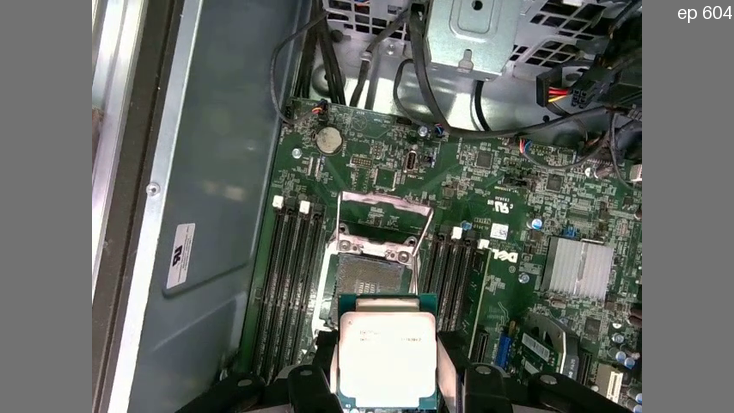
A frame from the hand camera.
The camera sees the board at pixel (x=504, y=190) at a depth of 10.6 in.
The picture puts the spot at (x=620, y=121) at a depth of 10.1 in.
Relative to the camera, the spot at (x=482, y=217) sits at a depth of 10.6 in.
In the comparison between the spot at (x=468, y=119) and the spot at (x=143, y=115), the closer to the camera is the spot at (x=143, y=115).
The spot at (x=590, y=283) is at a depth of 10.0 in.
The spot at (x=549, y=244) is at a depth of 10.5 in.
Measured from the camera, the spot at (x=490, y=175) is 10.6 in away.
